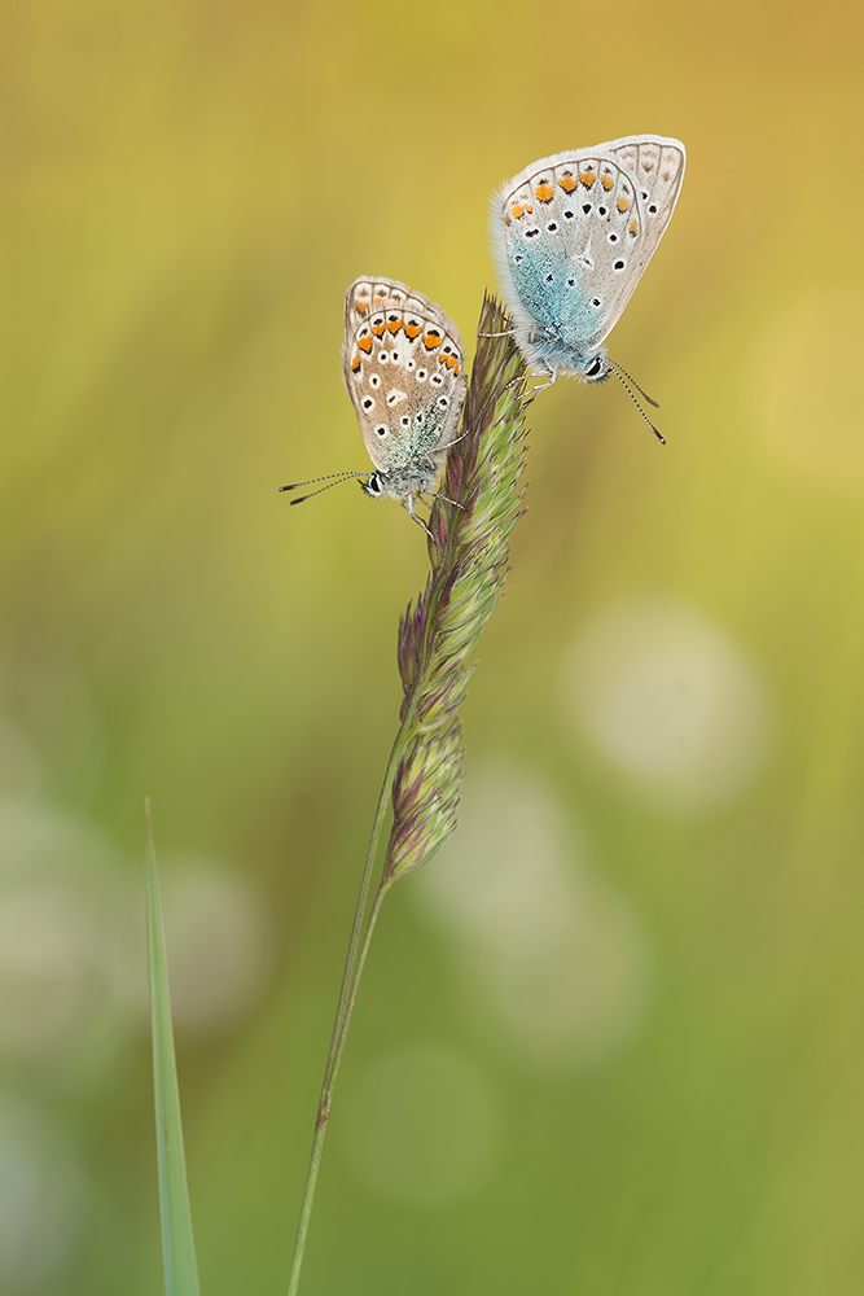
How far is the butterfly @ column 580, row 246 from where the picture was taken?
0.075 m

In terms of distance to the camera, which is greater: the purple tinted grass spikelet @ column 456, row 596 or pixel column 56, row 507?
Pixel column 56, row 507

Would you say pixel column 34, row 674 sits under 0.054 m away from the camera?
No

